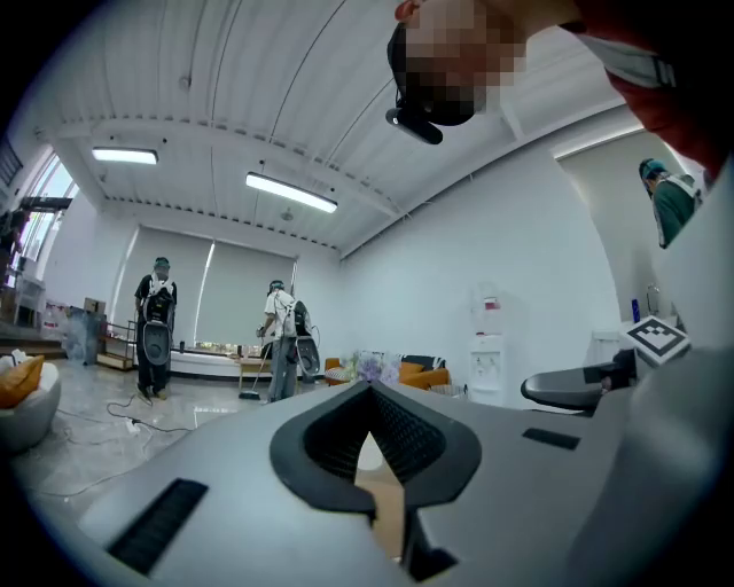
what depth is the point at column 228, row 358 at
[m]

The distance from the camera to the point at column 228, row 358 is 2.344 m.

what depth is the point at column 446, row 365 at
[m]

The distance from the camera to the point at column 446, row 365 is 1.729 m.

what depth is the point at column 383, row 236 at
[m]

The distance from the camera to the point at column 383, row 236 is 2.934 m.

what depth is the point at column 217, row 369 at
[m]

The distance from the camera to the point at column 217, row 369 is 2.148 m.

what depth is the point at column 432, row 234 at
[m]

The distance from the camera to the point at column 432, row 234 is 2.120 m.

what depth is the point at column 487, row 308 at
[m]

The distance from the camera to the point at column 487, row 308 is 1.277 m.

